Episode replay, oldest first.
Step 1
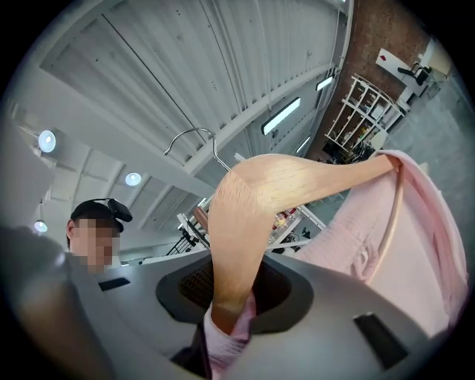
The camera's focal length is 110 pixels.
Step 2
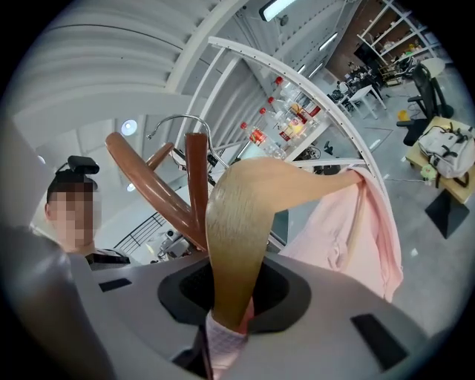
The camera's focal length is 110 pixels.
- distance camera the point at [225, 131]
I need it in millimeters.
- 747 mm
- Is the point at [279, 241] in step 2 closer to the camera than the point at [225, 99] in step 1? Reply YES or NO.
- YES
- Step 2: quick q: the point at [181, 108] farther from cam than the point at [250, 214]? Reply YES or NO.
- YES
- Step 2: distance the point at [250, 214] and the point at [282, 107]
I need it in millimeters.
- 498 mm
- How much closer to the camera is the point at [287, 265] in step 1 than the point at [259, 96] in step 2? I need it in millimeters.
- 630 mm
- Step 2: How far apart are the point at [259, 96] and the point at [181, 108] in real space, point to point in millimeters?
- 984 mm
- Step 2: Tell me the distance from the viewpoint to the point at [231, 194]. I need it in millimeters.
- 75 mm
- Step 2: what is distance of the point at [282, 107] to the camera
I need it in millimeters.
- 371 mm
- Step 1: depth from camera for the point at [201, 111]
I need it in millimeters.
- 1129 mm
